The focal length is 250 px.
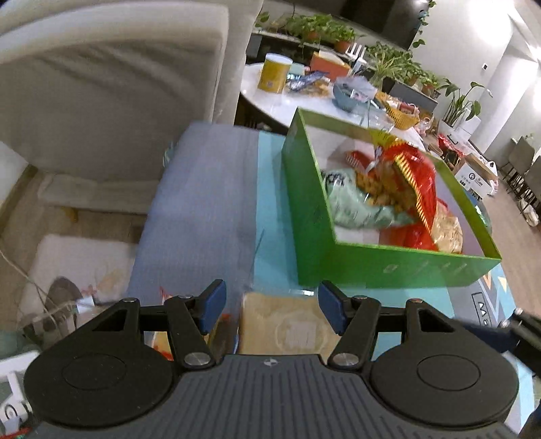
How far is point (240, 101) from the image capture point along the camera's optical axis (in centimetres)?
70.0

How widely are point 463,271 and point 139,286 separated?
34.4 cm

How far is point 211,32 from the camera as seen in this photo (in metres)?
0.213

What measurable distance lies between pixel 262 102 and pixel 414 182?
0.581 meters

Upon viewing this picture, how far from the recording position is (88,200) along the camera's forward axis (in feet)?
1.965

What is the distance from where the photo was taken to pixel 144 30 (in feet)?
0.622

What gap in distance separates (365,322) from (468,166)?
845 mm

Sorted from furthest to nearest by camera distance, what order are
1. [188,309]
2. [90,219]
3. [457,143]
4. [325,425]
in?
[457,143] → [90,219] → [188,309] → [325,425]

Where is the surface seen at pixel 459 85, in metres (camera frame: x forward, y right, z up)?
(2.060, 2.314, 1.711)

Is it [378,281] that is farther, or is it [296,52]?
[296,52]

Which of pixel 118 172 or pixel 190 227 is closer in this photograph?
pixel 190 227

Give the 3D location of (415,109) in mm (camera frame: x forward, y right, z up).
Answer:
(790, 569, 452)

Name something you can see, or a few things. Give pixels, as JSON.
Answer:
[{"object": "bagged bread loaf", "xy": [287, 328]}]

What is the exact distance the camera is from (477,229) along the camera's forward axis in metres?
0.277

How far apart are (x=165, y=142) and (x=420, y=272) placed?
453mm

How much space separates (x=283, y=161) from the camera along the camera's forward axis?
330mm

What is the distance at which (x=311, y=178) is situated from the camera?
22.6 cm

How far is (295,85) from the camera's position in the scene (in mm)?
752
